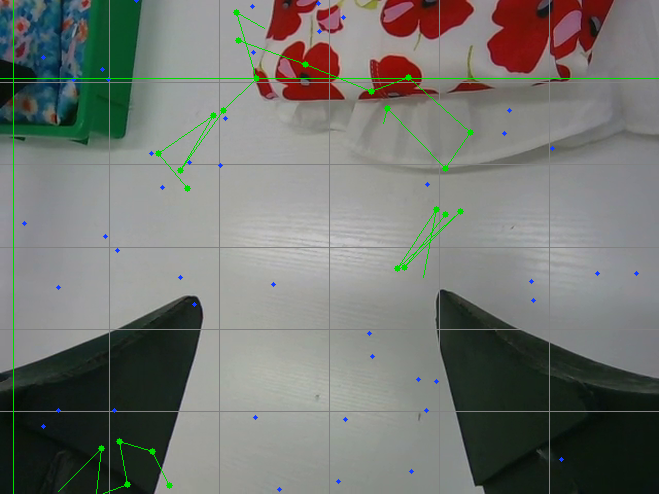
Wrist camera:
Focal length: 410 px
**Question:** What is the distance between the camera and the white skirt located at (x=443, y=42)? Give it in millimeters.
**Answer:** 242 mm

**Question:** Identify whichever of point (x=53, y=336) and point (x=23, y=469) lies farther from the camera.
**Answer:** point (x=53, y=336)

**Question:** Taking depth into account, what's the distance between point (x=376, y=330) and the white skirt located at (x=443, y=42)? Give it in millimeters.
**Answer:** 216 mm

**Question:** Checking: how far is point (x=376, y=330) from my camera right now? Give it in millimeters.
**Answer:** 338 mm

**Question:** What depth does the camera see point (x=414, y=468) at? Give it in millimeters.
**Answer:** 321 mm

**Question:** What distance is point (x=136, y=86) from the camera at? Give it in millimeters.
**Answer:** 460 mm

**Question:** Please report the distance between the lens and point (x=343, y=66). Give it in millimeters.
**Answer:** 283 mm

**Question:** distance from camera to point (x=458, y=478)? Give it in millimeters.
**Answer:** 307 mm

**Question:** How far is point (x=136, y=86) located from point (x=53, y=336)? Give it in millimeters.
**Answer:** 323 mm

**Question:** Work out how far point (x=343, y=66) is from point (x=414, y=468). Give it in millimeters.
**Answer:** 310 mm

